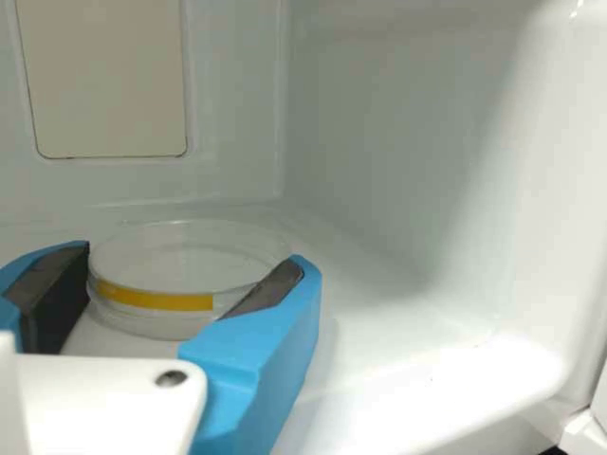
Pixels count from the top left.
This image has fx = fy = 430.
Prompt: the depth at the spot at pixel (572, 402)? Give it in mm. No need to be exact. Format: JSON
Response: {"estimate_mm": 172}

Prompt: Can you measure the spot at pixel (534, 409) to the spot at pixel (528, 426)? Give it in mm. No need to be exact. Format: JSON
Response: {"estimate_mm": 7}

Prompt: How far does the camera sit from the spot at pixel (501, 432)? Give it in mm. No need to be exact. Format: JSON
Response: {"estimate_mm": 156}

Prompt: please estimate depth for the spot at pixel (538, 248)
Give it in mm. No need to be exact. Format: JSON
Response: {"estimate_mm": 171}

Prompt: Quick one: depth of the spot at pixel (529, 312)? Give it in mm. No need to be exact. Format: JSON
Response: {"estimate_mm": 178}

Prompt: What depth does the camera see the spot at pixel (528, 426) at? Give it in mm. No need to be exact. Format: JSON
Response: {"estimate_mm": 164}

